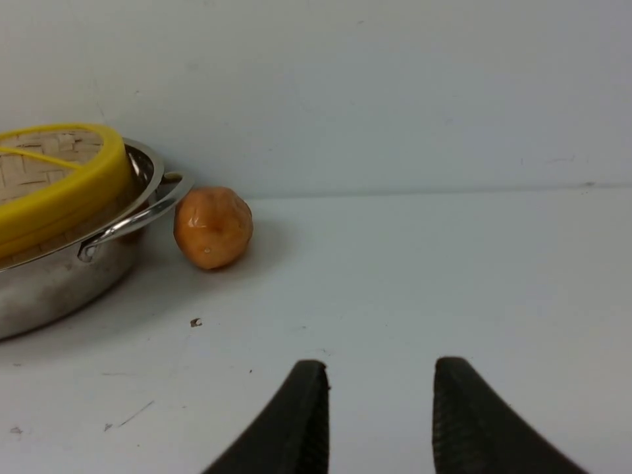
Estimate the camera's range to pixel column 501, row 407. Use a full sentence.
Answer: From where the picture was taken, pixel column 501, row 407 is about 9.2 cm away.
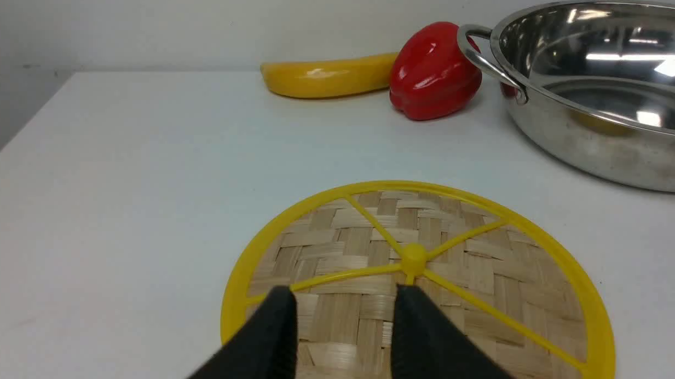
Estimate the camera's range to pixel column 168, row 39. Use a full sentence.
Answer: From where the picture was taken, pixel column 168, row 39 is about 54.4 cm away.
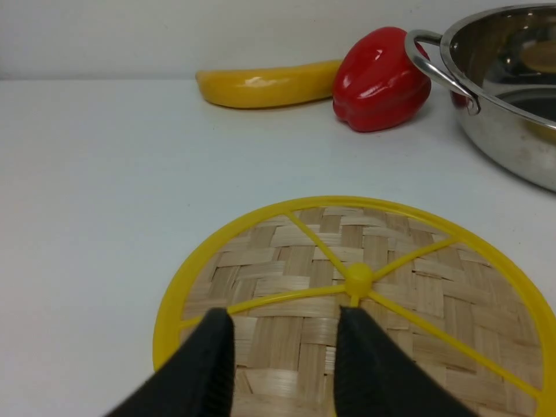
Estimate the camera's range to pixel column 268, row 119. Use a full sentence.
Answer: From where the picture was taken, pixel column 268, row 119 is about 49.4 cm away.
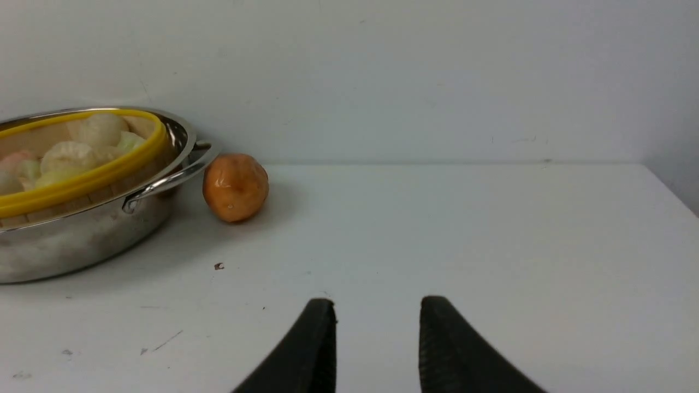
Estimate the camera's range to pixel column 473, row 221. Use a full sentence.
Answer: From where the picture was taken, pixel column 473, row 221 is about 45.6 cm away.
